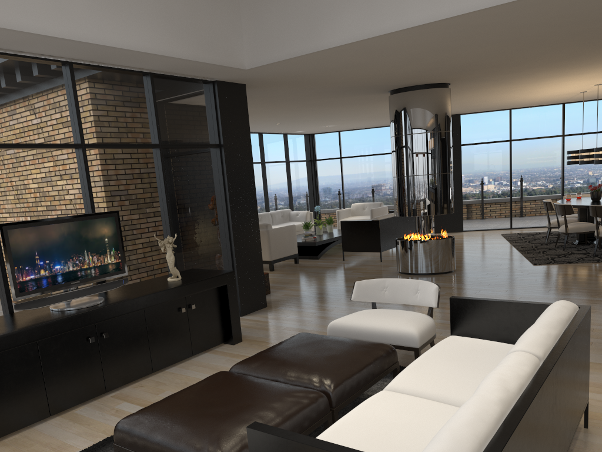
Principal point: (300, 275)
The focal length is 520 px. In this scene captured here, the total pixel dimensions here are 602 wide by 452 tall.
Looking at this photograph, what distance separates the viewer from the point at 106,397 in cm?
415

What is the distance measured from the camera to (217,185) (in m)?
6.02

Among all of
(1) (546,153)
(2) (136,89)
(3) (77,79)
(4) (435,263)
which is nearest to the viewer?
(3) (77,79)

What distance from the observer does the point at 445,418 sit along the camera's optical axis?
230 centimetres

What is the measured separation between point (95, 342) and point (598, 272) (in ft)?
21.1

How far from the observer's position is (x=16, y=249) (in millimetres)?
3763

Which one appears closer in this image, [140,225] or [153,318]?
[153,318]

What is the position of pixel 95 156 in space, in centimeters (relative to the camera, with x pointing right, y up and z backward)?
(-189, 110, -476)

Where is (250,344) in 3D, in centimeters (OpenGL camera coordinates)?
(-50, -68, -521)

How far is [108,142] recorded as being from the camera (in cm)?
486

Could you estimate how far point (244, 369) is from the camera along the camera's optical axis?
10.8 ft

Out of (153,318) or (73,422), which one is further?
(153,318)

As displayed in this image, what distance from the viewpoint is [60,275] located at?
13.3 feet

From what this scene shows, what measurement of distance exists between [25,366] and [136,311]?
3.02 ft

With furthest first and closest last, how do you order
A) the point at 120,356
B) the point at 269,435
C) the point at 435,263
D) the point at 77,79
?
the point at 435,263
the point at 77,79
the point at 120,356
the point at 269,435

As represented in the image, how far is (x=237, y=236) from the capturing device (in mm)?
6174

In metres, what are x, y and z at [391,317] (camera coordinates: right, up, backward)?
(0.71, -0.33, -4.10)

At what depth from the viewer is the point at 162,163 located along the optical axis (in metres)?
5.30

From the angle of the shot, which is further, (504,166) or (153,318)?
(504,166)

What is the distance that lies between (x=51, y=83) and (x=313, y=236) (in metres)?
6.46

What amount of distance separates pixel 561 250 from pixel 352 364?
7086 mm

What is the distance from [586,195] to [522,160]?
199 cm

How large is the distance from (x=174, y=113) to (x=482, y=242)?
7.29 meters
